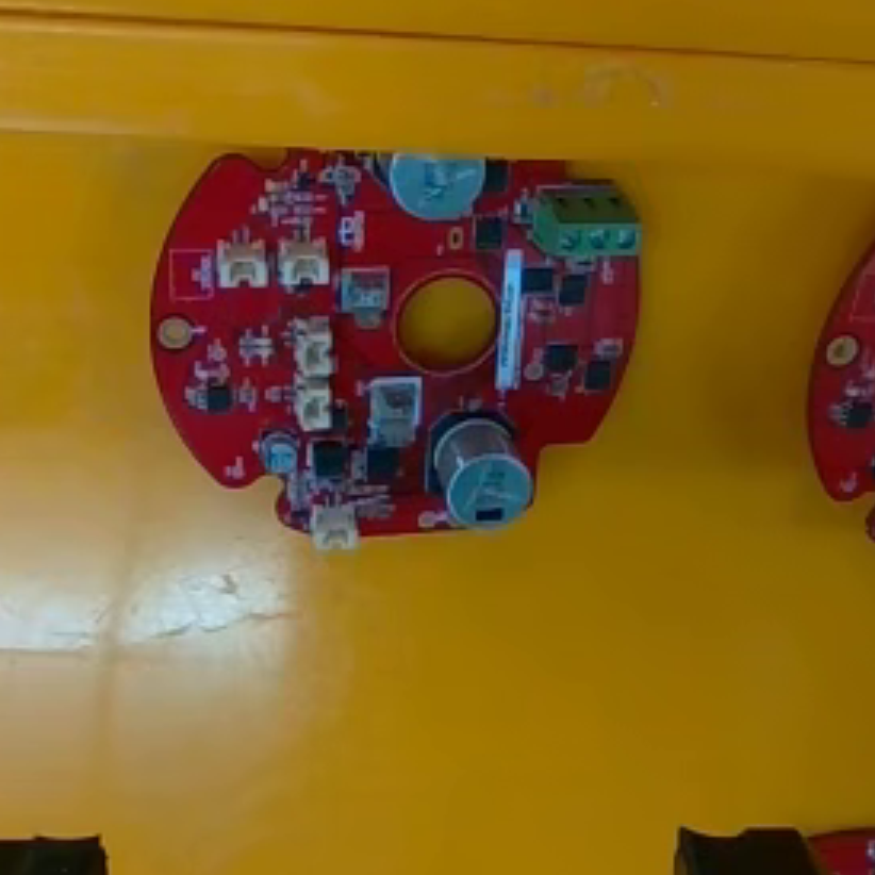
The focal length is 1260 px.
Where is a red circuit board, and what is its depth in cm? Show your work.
Position in the image: (231, 381)
Opposite edges: (153, 336), (628, 357)
Size in the image = sqrt((628 - 153)^2 + (357 - 336)^2) = 475 px
Real size: about 9.1 cm
Distance from the camera = focal length * real size / size in the image = 1260 * 9.1 / 475 = 24.1 cm
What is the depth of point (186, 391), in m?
0.232
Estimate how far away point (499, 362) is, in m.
0.241
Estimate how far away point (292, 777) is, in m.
0.290
